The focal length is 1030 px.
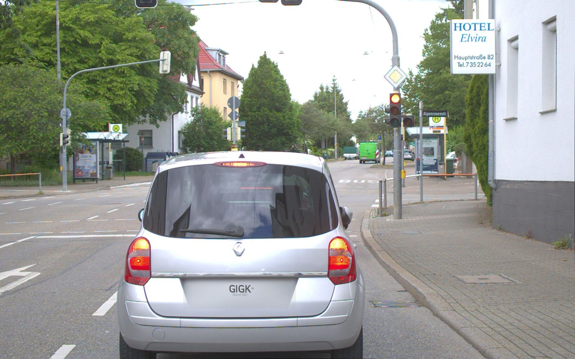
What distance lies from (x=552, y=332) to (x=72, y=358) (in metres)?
3.96

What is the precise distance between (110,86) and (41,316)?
183 feet

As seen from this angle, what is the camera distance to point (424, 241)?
57.4 ft

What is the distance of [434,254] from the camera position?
50.1 feet

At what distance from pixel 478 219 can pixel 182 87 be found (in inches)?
2021

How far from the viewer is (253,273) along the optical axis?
6.51 m

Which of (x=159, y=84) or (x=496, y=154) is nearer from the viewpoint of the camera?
(x=496, y=154)

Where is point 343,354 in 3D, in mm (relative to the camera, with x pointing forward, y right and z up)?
(6480, 362, -1120)

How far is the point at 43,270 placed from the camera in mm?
14109

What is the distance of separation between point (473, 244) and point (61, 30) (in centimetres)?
5437

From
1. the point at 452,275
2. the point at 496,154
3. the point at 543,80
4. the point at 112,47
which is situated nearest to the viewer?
the point at 452,275

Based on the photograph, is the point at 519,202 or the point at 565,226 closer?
the point at 565,226

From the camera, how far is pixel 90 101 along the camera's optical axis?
53.1 meters

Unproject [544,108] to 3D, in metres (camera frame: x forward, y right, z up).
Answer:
(16.54, 4.18, 1.09)

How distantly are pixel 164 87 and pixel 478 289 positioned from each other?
5836 centimetres

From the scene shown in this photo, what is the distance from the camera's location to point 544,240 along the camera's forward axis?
16683 mm

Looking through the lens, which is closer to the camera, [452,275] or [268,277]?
[268,277]

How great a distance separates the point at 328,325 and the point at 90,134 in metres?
48.6

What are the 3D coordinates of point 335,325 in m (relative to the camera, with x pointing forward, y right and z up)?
(6.45, 0.31, -0.93)

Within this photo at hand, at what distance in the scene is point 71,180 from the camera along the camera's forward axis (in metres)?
55.2

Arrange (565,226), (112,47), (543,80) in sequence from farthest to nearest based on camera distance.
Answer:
(112,47), (543,80), (565,226)

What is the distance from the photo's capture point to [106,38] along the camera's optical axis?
65822 millimetres

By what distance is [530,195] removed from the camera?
57.0ft
